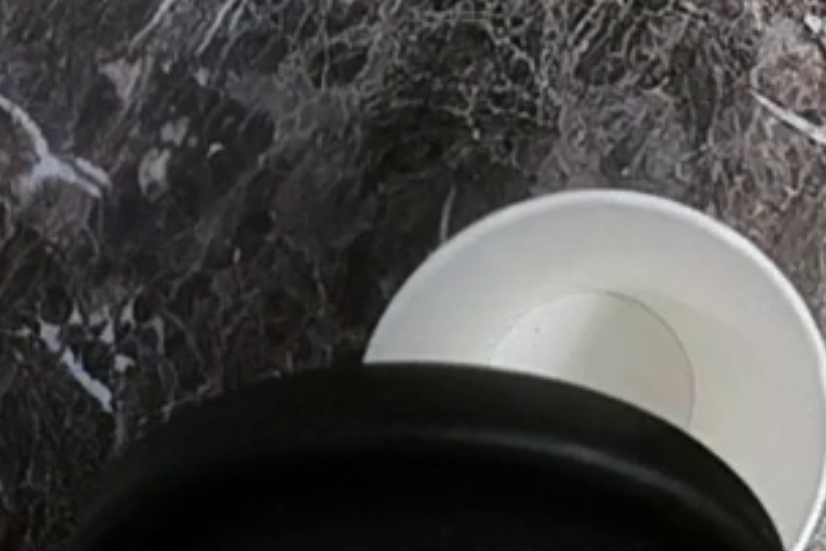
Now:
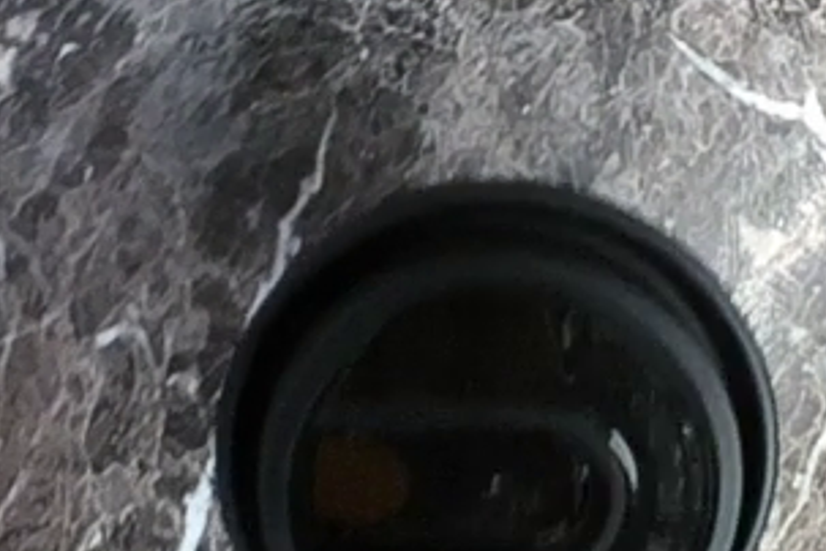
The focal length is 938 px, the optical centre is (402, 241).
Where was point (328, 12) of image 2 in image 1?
[441, 100]
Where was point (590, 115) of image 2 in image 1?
[684, 172]
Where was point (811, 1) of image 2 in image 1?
out of view
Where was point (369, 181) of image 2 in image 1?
hidden
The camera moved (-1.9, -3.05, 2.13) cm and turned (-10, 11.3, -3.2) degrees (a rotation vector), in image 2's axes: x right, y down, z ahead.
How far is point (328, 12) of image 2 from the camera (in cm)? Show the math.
Same point in image 1: (441, 100)
Lens distortion: small
Corrected for the turn = (441, 100) rotated by (10, -11.3, 3.2) degrees = (265, -79)
Shift in y = -79 - 12 = -91 px
Pixels from centre = -79 - 241 = -320 px
Depth = (focal length * move down - pixels from centre * move ahead) / shift = (938 * (-3.05) - (-320) * 2.13) / (-91) = (-2860.9 - (-681.6)) / (-91) = -2179.3 / (-91) = 23.9 cm
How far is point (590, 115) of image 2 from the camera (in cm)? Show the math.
Same point in image 1: (684, 172)
Lens distortion: too large to triangulate
Depth ≈ 25.1 cm
